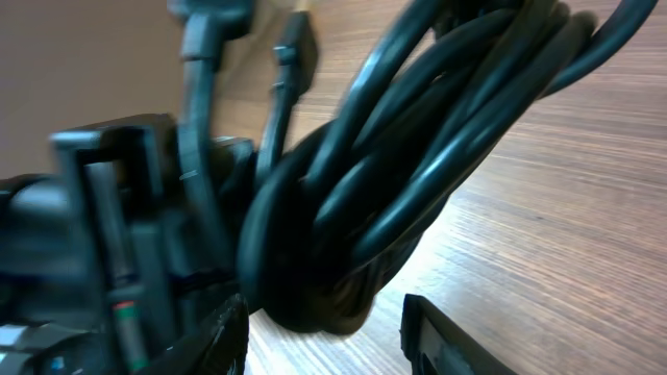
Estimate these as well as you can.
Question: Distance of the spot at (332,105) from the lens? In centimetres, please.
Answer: 55.3

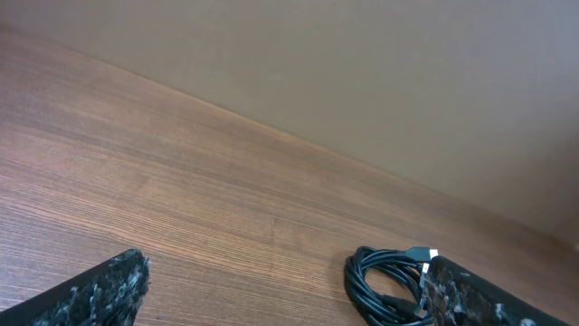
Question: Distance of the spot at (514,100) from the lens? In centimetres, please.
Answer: 62.4

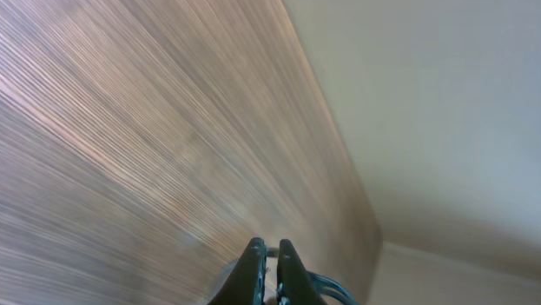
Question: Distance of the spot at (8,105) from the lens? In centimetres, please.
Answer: 21.3

